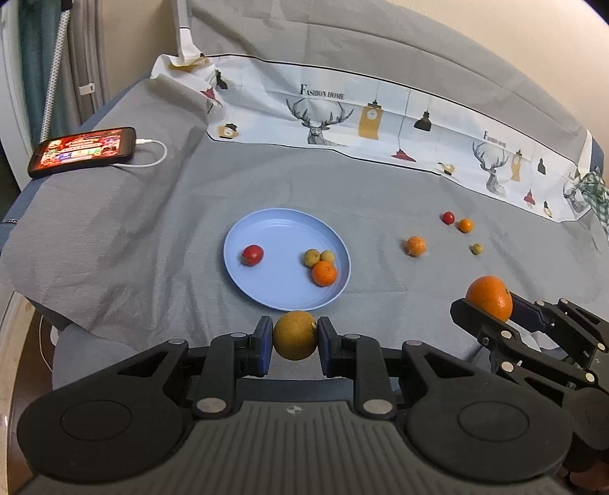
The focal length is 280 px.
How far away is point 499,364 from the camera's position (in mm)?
104

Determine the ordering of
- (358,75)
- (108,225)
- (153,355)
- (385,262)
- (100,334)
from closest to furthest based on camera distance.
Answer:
(153,355), (100,334), (108,225), (385,262), (358,75)

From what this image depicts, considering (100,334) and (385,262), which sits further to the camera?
(385,262)

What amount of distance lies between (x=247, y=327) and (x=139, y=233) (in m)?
0.196

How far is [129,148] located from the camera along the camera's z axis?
0.304m

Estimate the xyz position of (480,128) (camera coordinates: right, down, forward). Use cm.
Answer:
(59.6, -41.0, 71.0)

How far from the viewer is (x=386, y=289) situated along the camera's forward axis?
0.450 m

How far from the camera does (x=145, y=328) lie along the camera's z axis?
326mm

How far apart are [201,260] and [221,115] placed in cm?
44.0

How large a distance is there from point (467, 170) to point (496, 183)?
5.95 inches

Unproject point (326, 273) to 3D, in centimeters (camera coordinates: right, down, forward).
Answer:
(4.4, 2.8, 41.8)

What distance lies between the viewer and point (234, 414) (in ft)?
0.185

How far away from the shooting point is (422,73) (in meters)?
0.625

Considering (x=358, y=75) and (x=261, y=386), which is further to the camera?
(x=358, y=75)

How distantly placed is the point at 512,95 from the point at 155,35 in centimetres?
121.8

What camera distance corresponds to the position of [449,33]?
1.769 feet

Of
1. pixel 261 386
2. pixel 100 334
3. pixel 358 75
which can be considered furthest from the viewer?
pixel 358 75

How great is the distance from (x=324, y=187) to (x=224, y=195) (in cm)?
21.2

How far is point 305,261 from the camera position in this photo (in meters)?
0.441

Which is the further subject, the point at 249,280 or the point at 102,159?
the point at 249,280

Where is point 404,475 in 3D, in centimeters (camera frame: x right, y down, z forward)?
(1.9, 3.9, 3.6)

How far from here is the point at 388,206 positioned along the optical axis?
597 mm

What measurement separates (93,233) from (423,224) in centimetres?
60.5
